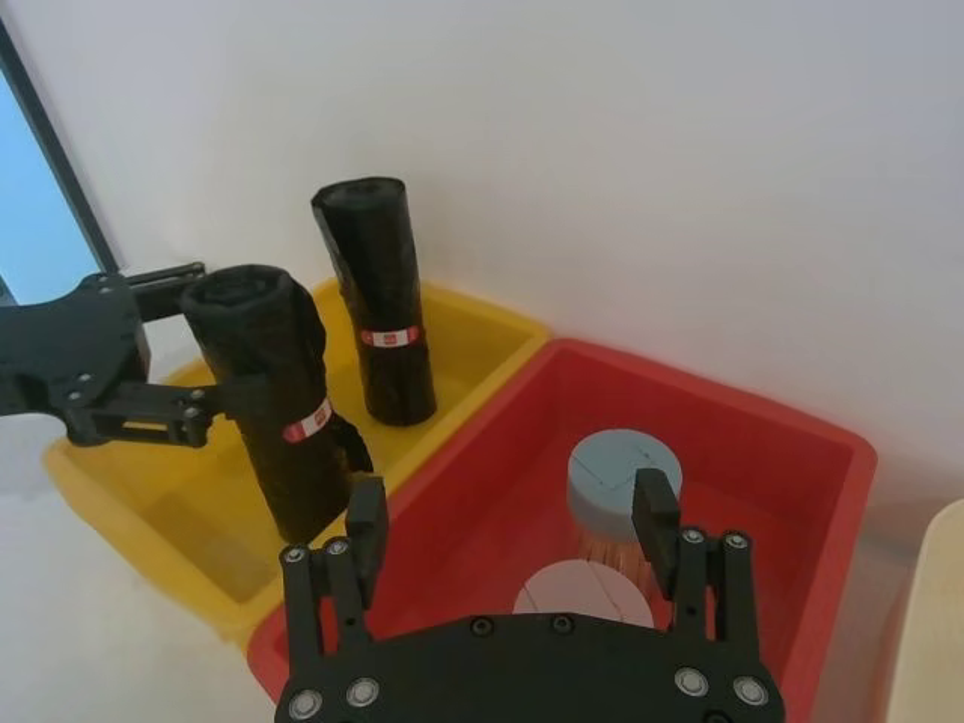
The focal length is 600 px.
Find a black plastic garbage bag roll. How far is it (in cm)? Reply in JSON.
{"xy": [359, 214], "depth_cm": 28.7}
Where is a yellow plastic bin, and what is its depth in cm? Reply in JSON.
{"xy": [183, 511], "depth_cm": 34.7}
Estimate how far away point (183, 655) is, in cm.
28.7
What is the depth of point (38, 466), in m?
0.397
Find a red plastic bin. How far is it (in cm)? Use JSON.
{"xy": [479, 518], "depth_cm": 32.2}
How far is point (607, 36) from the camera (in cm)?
24.5
